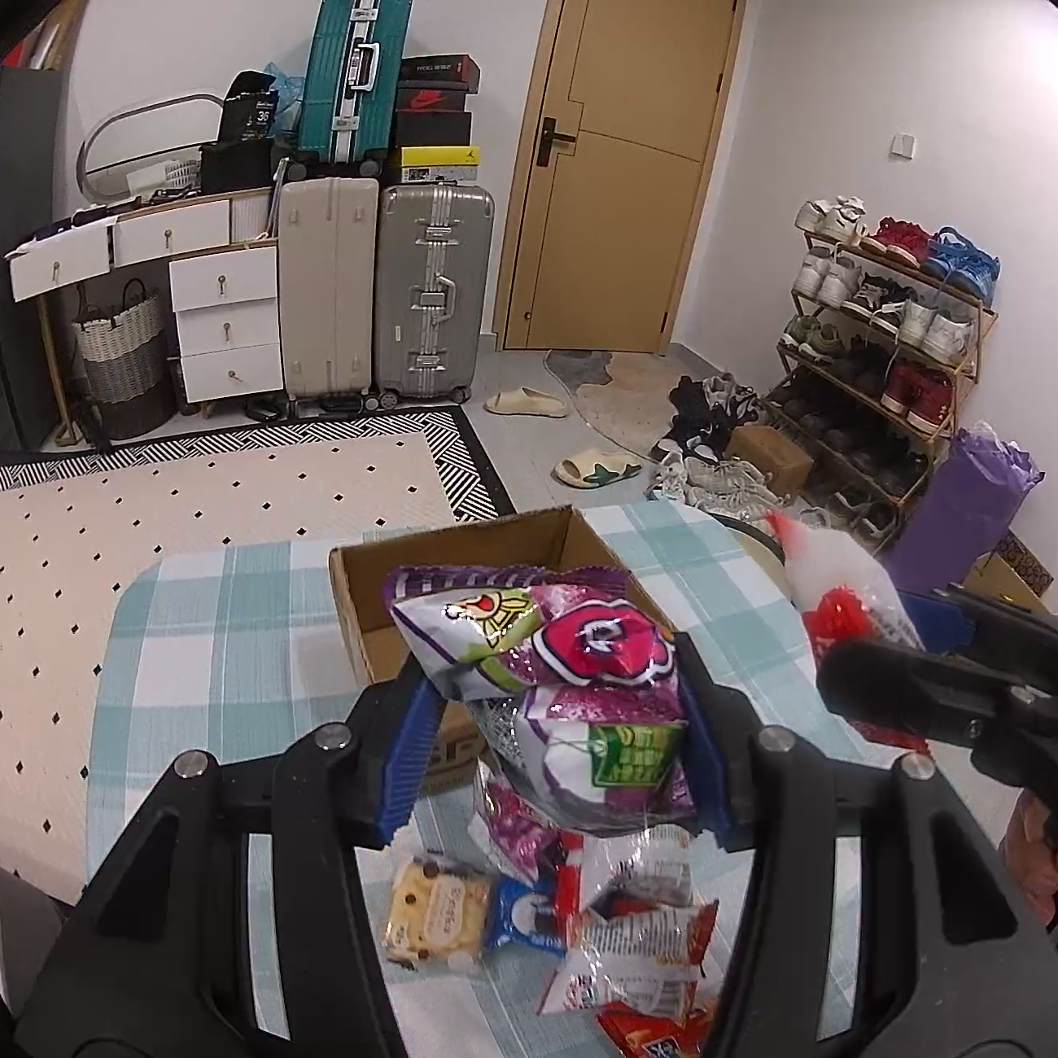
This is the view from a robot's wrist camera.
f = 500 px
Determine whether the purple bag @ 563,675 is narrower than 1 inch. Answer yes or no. no
